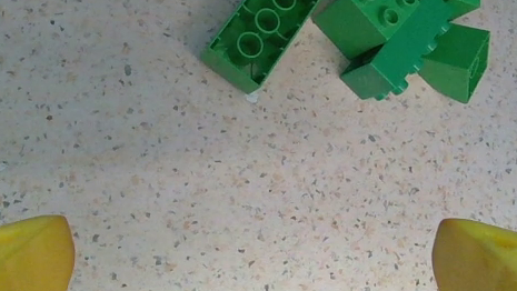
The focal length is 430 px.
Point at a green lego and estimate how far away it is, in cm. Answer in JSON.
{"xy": [249, 44], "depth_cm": 21.6}
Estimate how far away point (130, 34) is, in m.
0.21
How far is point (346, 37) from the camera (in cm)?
23.4
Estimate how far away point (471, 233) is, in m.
0.08
